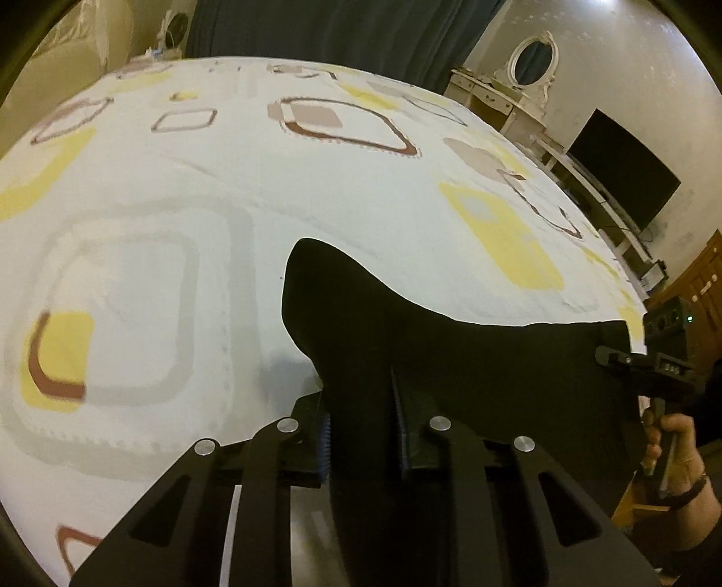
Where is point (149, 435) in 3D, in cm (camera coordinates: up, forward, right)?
(-7.3, 10.4, -11.8)

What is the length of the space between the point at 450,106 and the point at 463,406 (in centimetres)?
136.3

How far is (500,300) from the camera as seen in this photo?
0.261 m

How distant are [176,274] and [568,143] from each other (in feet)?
8.140

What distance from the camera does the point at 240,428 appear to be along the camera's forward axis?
128 millimetres

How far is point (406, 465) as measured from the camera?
0.060 m

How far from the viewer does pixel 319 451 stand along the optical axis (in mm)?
65

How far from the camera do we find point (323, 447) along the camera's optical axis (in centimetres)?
6.7

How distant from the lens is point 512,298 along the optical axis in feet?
0.890

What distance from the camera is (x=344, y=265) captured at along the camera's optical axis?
0.113 meters

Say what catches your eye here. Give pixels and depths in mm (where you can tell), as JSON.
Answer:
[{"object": "oval mirror", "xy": [534, 62]}, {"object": "dark TV", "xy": [627, 166]}, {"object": "black pants", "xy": [406, 342]}, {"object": "patterned bedsheet", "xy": [203, 203], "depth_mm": 212}]

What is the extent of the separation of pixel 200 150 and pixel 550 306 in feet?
1.574

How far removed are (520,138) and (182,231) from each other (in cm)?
241.7

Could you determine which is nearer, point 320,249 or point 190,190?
point 320,249

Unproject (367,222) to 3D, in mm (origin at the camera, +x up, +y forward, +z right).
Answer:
(76, 262, 4)

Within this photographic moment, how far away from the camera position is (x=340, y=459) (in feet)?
0.263

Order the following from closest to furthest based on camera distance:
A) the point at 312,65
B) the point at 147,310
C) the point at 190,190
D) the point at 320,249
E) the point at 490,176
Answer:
the point at 320,249, the point at 147,310, the point at 190,190, the point at 490,176, the point at 312,65

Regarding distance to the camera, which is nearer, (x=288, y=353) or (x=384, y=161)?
(x=288, y=353)
